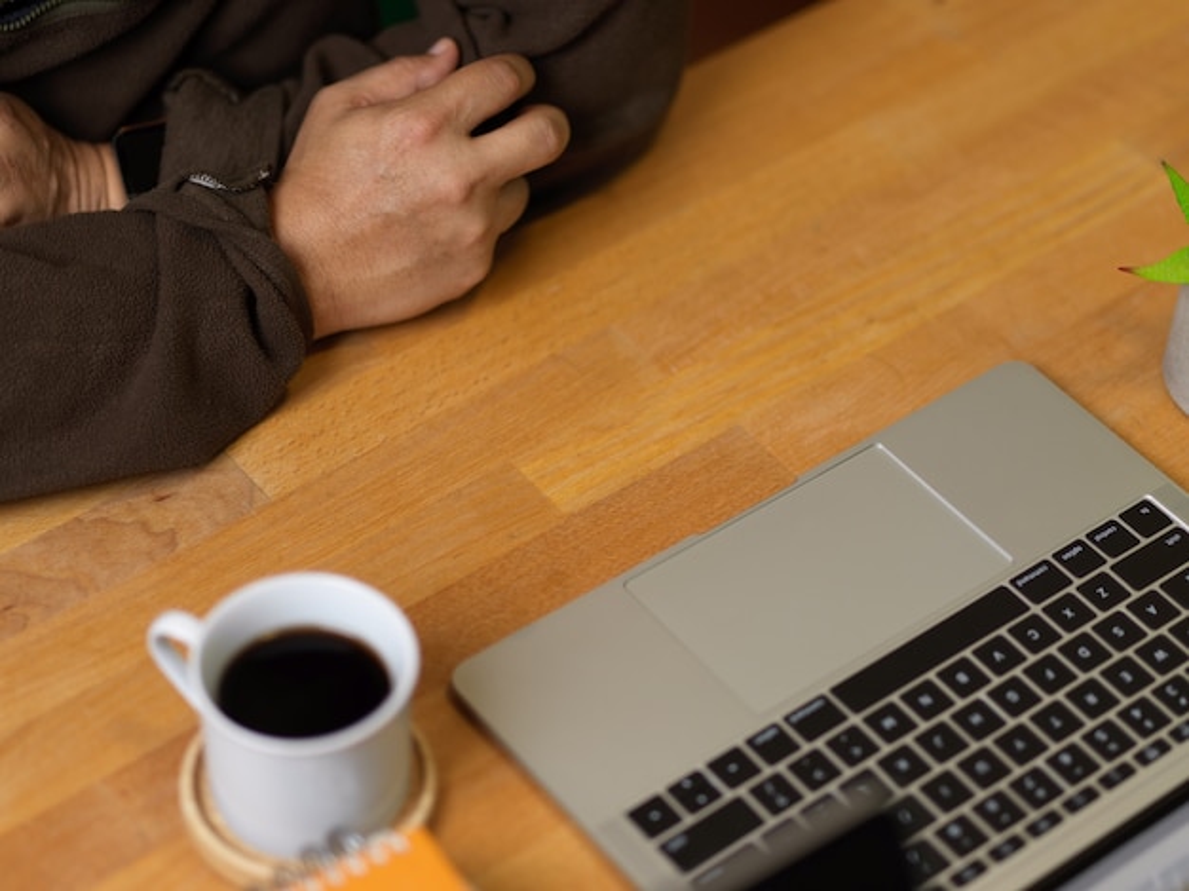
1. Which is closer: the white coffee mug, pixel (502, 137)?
white coffee mug
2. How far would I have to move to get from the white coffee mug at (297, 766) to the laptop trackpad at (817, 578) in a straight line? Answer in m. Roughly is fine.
0.26
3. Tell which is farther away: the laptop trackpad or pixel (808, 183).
pixel (808, 183)
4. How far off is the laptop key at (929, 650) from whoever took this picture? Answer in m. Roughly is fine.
1.07
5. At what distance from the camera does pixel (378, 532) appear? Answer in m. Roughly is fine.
1.13
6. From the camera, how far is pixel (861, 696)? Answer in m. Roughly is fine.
1.05
